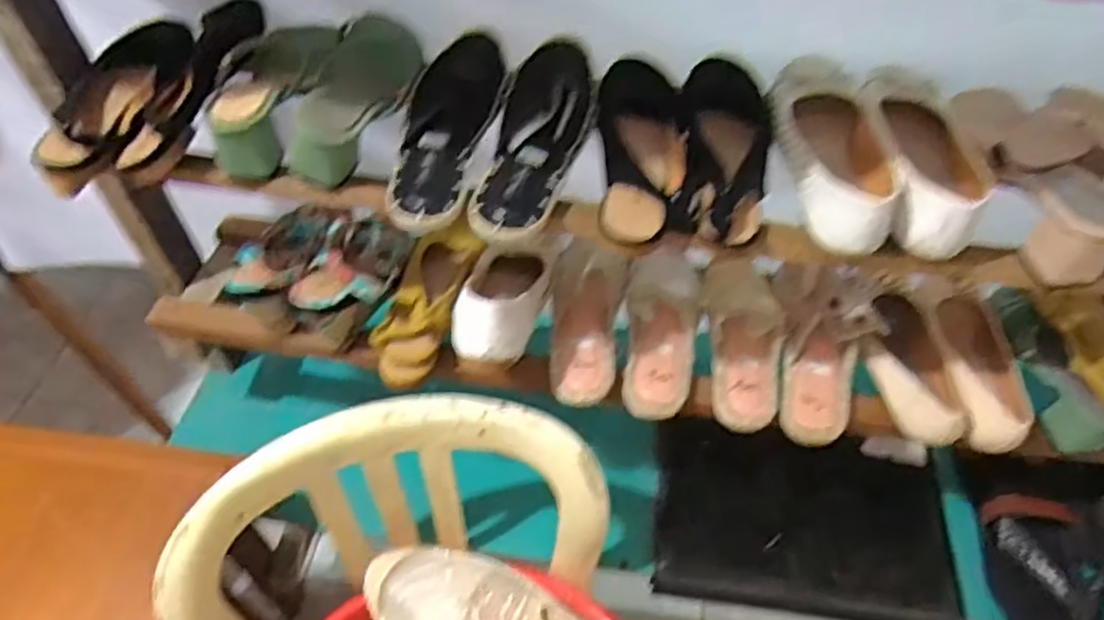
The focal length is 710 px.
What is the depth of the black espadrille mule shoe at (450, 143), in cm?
64.3
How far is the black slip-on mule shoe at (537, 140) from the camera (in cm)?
62.4
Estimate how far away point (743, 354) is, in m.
0.759
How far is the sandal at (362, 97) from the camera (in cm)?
64.7
